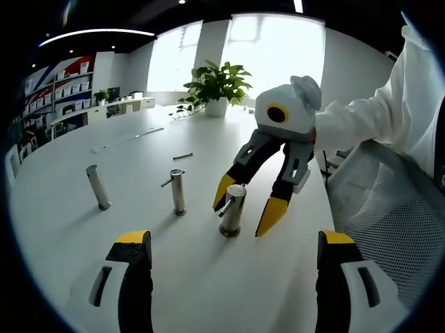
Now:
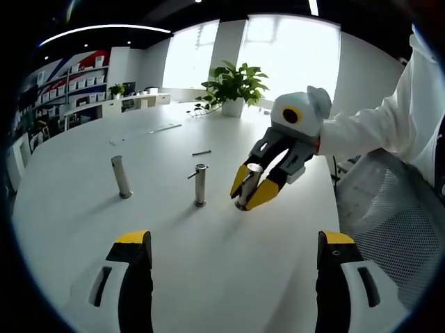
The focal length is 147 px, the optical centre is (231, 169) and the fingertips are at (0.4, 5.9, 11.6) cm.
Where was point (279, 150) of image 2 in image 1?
[267, 155]
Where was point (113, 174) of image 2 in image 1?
[90, 185]
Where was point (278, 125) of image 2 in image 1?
[264, 126]
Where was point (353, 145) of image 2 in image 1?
[350, 135]
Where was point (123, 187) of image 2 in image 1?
[101, 198]
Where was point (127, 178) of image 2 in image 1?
[104, 188]
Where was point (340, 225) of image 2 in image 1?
[335, 224]
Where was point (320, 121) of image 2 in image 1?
[311, 114]
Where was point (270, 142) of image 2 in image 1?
[255, 146]
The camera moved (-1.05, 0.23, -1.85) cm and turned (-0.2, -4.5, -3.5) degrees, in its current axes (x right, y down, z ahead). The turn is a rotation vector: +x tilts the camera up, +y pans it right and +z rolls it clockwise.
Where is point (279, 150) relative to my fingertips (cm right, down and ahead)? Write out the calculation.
Match in image 1: (267, 155)
Lens distortion: small
With the camera's turn undone = (267, 155) rotated by (0.2, 4.5, 3.5) degrees = (280, 157)
Disparity in y = 157 - 150 = 7 px, too small to triangulate
Estimated depth ≈ 22.2 cm
Right of the camera ≈ 7.5 cm
Down from the camera ≈ -2.9 cm
From the fingertips = (right, down, depth) - fingertips = (7.5, -2.9, 22.2) - (0.4, 5.9, 11.6) = (7.1, -8.8, 10.6) cm
Between the fingers? no
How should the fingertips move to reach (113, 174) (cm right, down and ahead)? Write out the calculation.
Match in image 1: (90, 185)
Lens distortion: too large to triangulate
Estimated depth ≈ 22.2 cm
Right of the camera ≈ -23.3 cm
Down from the camera ≈ 1.0 cm
From the fingertips = (right, down, depth) - fingertips = (-23.3, 1.0, 22.2) - (0.4, 5.9, 11.6) = (-23.7, -4.9, 10.6) cm
Between the fingers? no
